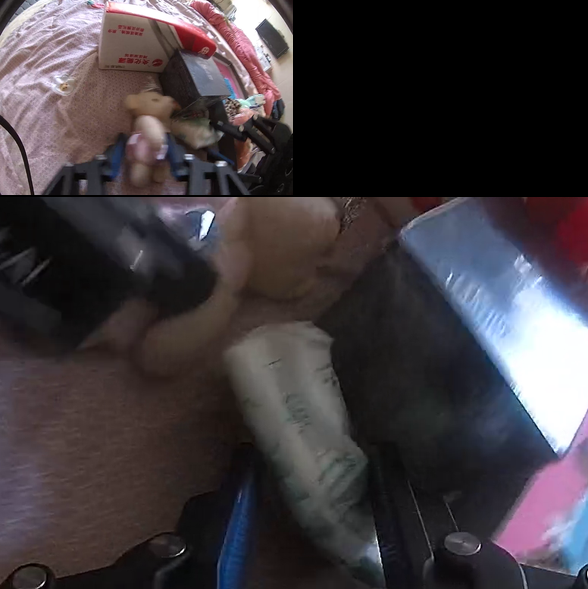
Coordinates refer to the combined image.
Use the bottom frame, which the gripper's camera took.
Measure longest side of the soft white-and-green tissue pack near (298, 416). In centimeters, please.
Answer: 6.1
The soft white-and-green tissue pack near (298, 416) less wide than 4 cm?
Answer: yes
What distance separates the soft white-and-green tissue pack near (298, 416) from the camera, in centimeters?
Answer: 10.4
